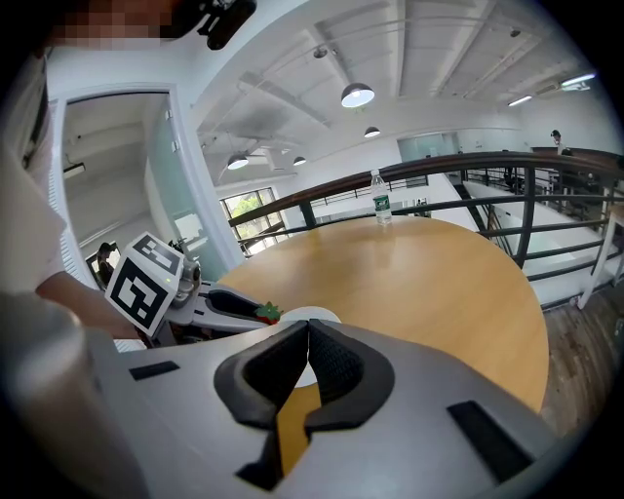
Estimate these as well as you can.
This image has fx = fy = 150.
Prompt: From the camera's point of view, which is nearer: the spot at pixel column 369, row 172 or the spot at pixel column 401, row 342?
(1) the spot at pixel column 369, row 172
(2) the spot at pixel column 401, row 342
Response: 2

Prompt: From the camera's point of view, which is nearer: the spot at pixel column 337, row 141 or the spot at pixel column 418, row 162?
(1) the spot at pixel column 418, row 162
(2) the spot at pixel column 337, row 141
Response: 1

Prompt: From the camera's point of view, which is nearer: the spot at pixel column 201, row 176 or the spot at pixel column 226, row 206?
(1) the spot at pixel column 201, row 176
(2) the spot at pixel column 226, row 206
Response: 1

